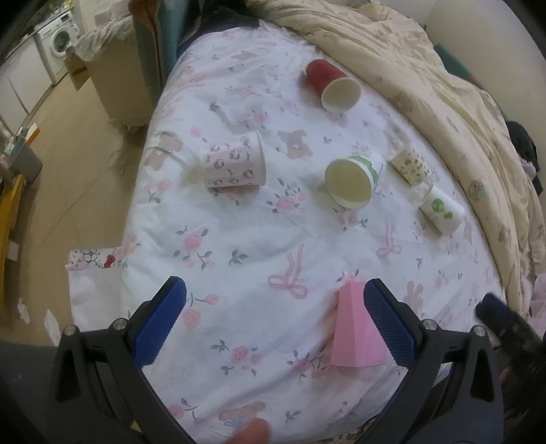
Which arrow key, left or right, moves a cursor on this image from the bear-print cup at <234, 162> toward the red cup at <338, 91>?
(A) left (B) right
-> B
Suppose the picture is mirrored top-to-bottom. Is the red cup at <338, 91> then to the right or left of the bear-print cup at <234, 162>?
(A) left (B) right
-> B
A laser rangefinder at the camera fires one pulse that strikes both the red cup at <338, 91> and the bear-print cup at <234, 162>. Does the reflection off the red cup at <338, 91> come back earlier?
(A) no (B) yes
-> A
